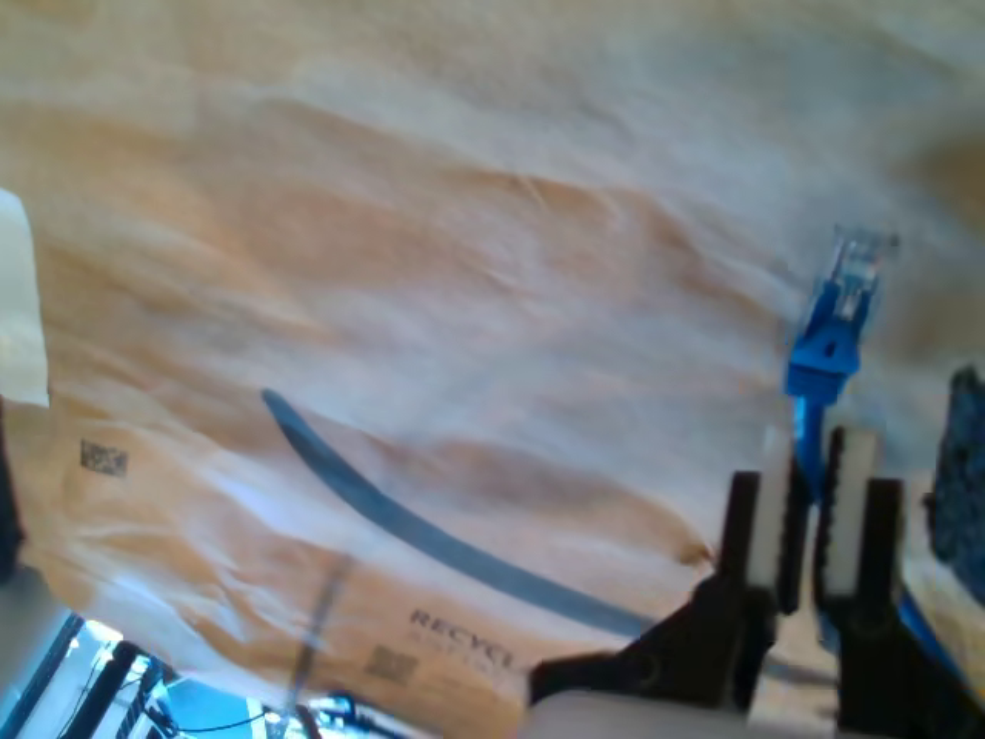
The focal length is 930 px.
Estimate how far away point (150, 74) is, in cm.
26.6
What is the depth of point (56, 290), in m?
0.337
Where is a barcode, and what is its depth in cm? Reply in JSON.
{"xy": [391, 665], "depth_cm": 46.8}
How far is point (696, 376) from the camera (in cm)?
28.1
